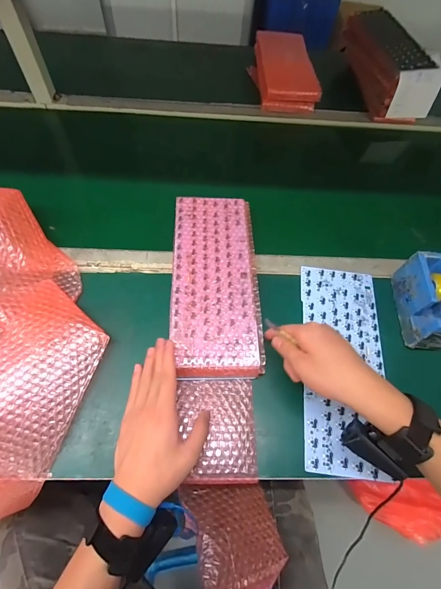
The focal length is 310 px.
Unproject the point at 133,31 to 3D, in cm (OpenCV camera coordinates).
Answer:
(-49.6, -150.5, 179.9)

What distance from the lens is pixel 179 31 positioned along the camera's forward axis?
5.914ft

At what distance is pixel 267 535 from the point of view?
16.92 inches

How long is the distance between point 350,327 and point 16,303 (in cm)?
49.5

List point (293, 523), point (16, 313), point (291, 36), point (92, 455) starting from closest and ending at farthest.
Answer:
point (92, 455) → point (16, 313) → point (293, 523) → point (291, 36)

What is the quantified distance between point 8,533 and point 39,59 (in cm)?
89.0

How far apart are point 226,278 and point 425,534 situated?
100.6cm

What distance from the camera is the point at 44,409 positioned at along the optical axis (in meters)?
0.393

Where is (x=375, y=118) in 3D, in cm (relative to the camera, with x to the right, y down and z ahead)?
(37.3, -42.1, 75.5)

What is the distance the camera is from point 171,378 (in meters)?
0.385

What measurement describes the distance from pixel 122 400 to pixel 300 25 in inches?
88.22

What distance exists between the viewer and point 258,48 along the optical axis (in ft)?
2.616

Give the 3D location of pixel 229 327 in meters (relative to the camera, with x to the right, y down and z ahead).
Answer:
(0.014, 0.048, 0.453)

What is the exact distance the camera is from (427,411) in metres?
0.308

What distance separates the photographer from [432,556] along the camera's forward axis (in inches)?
26.48

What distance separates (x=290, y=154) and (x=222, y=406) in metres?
0.769

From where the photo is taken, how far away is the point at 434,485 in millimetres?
330

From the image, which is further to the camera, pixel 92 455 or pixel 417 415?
pixel 92 455

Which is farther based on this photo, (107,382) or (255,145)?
(255,145)

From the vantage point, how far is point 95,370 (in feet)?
1.405

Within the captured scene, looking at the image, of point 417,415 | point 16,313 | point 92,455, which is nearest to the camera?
point 417,415

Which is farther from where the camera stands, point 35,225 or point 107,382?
point 35,225

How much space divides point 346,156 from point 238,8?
1.462m
